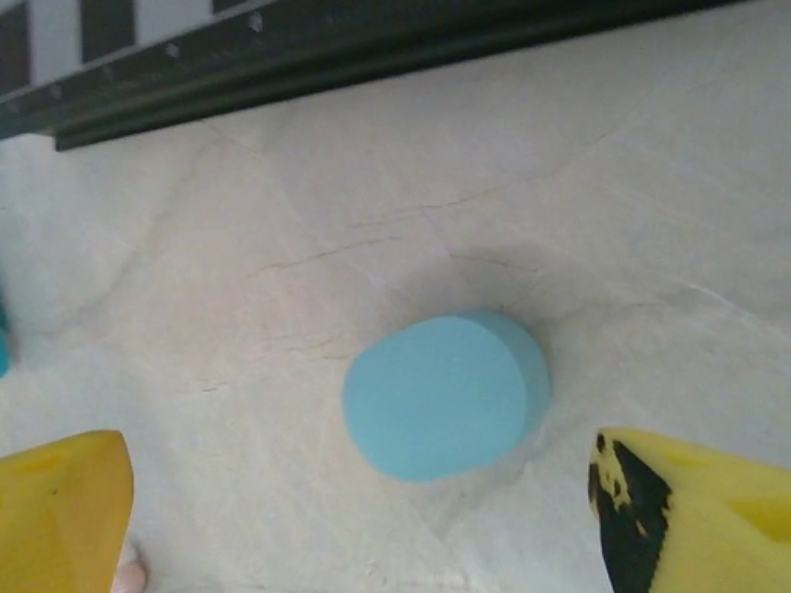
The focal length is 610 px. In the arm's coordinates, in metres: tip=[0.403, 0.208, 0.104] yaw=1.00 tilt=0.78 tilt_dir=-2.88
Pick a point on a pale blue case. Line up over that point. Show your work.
Pale blue case: pixel (446, 394)
Spot straight below the gripper: (522, 384)
Error right in the picture ≈ -0.021 m
Error up in the picture ≈ -0.005 m
Picture right, in the arm's axes = (cos(yaw), sin(yaw)) = (cos(1.00), sin(1.00)) = (0.540, 0.841)
Picture up, in the arm's axes = (-sin(yaw), cos(yaw)) = (-0.841, 0.540)
Move = error right × picture right + error up × picture up = -0.021 × (0.540, 0.841) + (-0.005) × (-0.841, 0.540) = (-0.007, -0.020) m
Target = tip + move = (0.403, 0.208) + (-0.007, -0.020) = (0.396, 0.188) m
Distance to move = √((-0.007)² + (-0.020)²) = 0.021 m
Lined up already (within 0.02 m)? 0.021 ≥ 0.02, so no
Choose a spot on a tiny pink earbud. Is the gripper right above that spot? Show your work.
Tiny pink earbud: pixel (129, 575)
Spot straight below the gripper: (522, 384)
Error right in the picture ≈ -0.203 m
Error up in the picture ≈ -0.117 m
Picture right, in the arm's axes = (cos(yaw), sin(yaw)) = (cos(1.00), sin(1.00)) = (0.540, 0.841)
Picture up, in the arm's axes = (-sin(yaw), cos(yaw)) = (-0.841, 0.540)
Move = error right × picture right + error up × picture up = -0.203 × (0.540, 0.841) + (-0.117) × (-0.841, 0.540) = (-0.011, -0.234) m
Target = tip + move = (0.403, 0.208) + (-0.011, -0.234) = (0.392, -0.026) m
Distance to move = √((-0.011)² + (-0.234)²) = 0.234 m
Lined up (within 0.02 m)? 0.234 ≥ 0.02, so no
